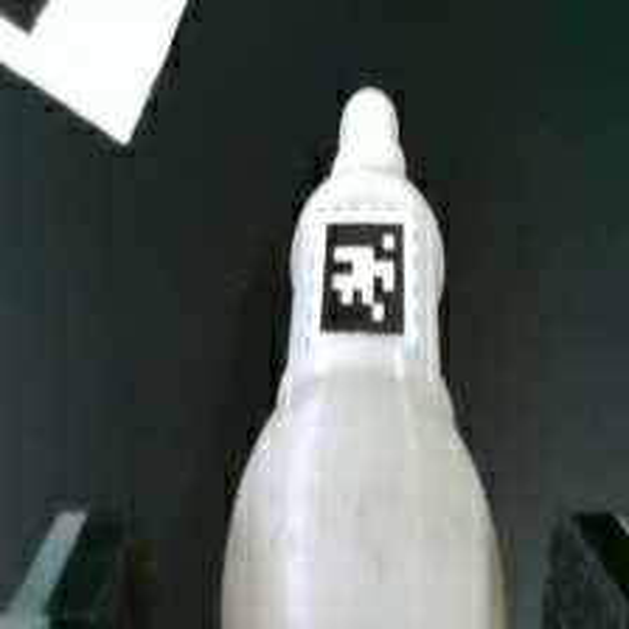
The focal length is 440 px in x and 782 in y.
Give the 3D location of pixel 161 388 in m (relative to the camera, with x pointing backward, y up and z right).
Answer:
(-0.140, -0.014, -0.050)

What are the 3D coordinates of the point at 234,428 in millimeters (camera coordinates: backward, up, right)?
(-139, -21, -26)

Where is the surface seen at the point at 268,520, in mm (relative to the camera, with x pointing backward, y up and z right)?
(-81, -22, -9)

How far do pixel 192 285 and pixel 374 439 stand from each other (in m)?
0.090

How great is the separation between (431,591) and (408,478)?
0.011m

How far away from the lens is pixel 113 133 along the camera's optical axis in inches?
6.47

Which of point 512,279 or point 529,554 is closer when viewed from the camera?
point 529,554

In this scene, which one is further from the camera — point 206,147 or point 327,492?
point 206,147

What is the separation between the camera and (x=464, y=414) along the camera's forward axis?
0.484 ft

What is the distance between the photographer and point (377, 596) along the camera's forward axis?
7.1cm

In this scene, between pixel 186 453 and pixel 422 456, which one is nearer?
pixel 422 456

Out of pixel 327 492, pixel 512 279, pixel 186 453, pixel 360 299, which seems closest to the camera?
pixel 327 492

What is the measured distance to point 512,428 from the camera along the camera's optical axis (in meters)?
0.148

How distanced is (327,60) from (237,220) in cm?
5.7

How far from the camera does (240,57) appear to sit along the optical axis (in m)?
0.180

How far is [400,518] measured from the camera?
7.5cm

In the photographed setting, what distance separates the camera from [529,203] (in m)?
0.174

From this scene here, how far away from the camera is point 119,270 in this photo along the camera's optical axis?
15.0 cm

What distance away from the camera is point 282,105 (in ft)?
0.576

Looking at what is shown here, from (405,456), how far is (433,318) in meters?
0.033

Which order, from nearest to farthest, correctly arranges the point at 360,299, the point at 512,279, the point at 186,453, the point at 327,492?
the point at 327,492, the point at 360,299, the point at 186,453, the point at 512,279

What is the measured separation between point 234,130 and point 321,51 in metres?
0.043

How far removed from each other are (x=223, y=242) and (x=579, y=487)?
12.8 centimetres
